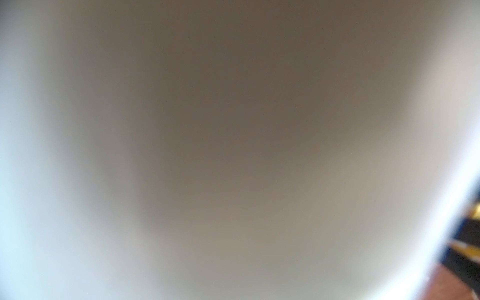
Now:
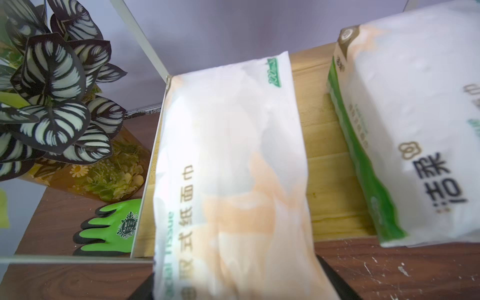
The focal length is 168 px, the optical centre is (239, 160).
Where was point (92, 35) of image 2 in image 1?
out of view
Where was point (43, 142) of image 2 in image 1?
out of view
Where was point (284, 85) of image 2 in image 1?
out of view
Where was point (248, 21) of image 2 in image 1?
out of view
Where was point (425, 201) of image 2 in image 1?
out of view
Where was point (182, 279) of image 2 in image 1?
moved
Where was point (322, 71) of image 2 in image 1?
out of view
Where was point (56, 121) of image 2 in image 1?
out of view
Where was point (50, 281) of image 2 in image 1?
out of view
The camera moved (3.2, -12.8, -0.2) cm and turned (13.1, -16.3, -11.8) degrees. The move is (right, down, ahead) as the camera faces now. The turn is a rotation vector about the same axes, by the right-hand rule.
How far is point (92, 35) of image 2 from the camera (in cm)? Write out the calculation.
Match in image 1: out of view, so can't triangulate
Estimated depth ≈ 23.9 cm
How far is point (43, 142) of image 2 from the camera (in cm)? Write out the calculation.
Match in image 1: out of view, so can't triangulate
Estimated depth ≈ 14.3 cm
